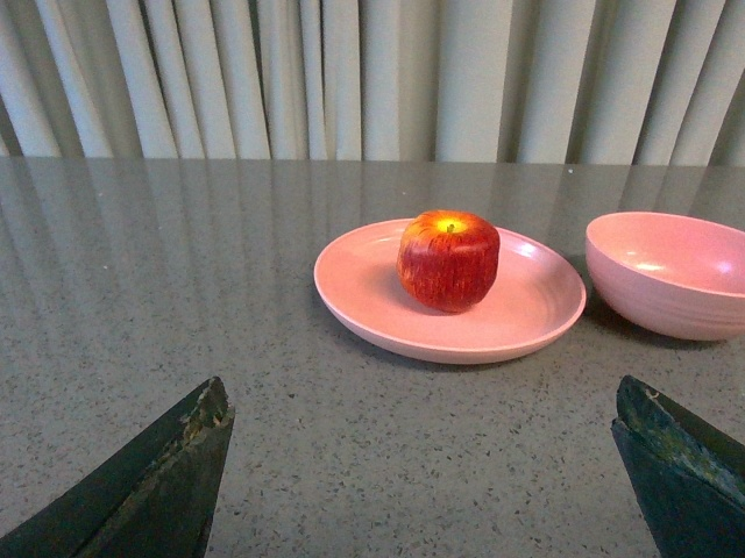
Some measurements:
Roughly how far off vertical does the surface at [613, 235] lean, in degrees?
25 degrees.
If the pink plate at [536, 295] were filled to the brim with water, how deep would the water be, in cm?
2.4 centimeters.
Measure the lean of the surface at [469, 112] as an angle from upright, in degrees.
5 degrees.
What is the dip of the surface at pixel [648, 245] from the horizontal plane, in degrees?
66 degrees.
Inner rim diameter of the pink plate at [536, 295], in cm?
18.3 centimeters.
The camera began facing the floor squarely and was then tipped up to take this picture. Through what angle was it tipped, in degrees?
61 degrees.
